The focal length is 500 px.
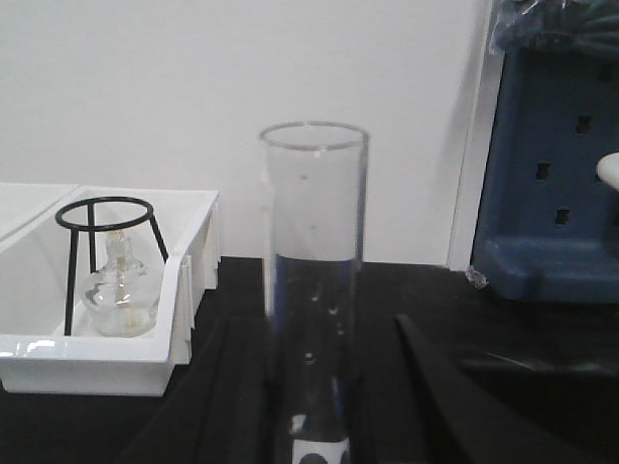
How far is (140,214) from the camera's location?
480 mm

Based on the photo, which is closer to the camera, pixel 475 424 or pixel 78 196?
pixel 475 424

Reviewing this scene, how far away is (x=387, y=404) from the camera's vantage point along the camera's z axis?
0.08 meters

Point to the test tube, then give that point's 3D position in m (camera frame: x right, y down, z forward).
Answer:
(314, 286), at (0.001, 0.011, 0.098)

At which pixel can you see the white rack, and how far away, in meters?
[316,461], 0.099 meters

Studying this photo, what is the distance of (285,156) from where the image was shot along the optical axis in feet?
0.31

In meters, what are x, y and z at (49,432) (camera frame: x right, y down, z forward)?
(-0.195, 0.151, 0.383)

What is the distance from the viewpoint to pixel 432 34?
22.04 inches

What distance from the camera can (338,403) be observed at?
9.8cm

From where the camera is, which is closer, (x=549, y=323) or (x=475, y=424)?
(x=475, y=424)

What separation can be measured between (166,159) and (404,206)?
30.5 centimetres

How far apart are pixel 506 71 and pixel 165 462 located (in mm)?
576

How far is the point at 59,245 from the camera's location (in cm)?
49.6

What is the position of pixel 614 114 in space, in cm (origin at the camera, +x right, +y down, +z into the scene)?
(34.1, -13.2, 56.0)

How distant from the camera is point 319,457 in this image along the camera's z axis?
0.10 meters

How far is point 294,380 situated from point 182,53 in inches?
21.64

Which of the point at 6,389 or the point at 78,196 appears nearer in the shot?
the point at 6,389

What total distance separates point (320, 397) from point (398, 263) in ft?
1.90

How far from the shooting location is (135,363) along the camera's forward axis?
0.38 metres
